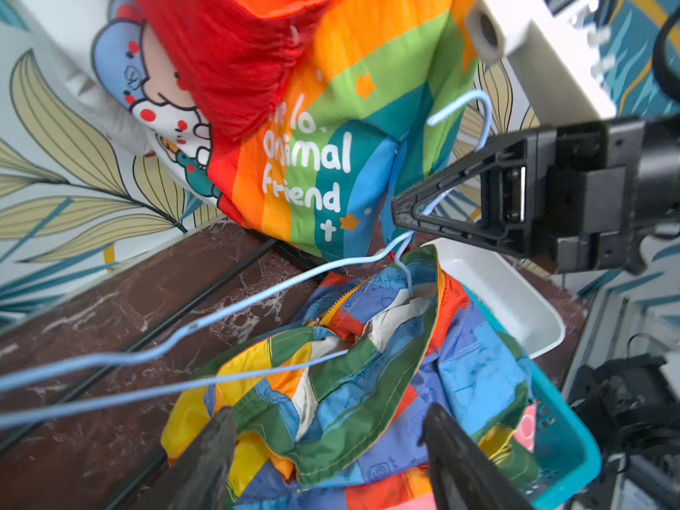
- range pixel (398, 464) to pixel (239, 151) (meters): 0.33
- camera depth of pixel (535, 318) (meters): 0.52
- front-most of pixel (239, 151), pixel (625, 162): pixel (625, 162)
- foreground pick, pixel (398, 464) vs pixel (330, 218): pixel (398, 464)
